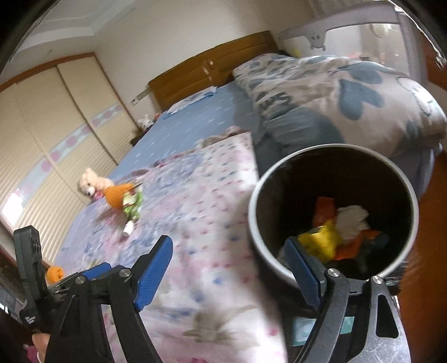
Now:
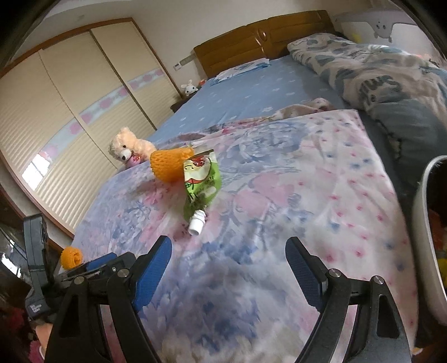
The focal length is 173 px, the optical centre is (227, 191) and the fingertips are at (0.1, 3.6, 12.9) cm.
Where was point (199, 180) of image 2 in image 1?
[131, 204]
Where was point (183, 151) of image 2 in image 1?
[125, 185]
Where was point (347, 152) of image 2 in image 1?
[221, 170]
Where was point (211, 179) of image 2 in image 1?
[137, 202]
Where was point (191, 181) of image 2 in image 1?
[126, 205]
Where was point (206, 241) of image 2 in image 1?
[133, 239]
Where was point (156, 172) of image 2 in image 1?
[109, 202]
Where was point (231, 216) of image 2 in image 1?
[147, 223]
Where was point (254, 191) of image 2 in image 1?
[161, 206]
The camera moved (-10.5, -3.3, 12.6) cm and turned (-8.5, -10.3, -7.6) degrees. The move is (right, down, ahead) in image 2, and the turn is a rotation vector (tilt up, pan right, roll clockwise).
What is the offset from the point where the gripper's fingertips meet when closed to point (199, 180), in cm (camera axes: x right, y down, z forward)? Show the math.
Match in image 1: (131, 204)
Lens distortion: too large to triangulate
Depth by eye ≈ 23.9 cm
Right of the camera = (x - centre x) · depth / focal length = (199 - 227) · 23.9 / 173 = -3.9 cm
Down from the camera = (y - centre y) · depth / focal length = (180 - 191) · 23.9 / 173 = -1.5 cm
From the fingertips = (right, down, depth) - fingertips = (-3.9, -1.5, 23.9) - (0.1, 3.6, 12.9) = (-4.0, -5.1, 11.0) cm
Is that point where the fingertips would close? no
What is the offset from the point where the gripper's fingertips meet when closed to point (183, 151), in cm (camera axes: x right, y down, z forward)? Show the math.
Match in image 1: (125, 185)
Lens distortion: too large to triangulate
Depth by eye ≈ 29.4 cm
Right of the camera ≈ -7.8 cm
Down from the camera ≈ -7.2 cm
From the fingertips = (right, down, depth) - fingertips = (-7.8, -7.2, 29.4) - (0.1, 3.6, 12.9) = (-7.9, -10.8, 16.5) cm
Is that point where the fingertips would close? no
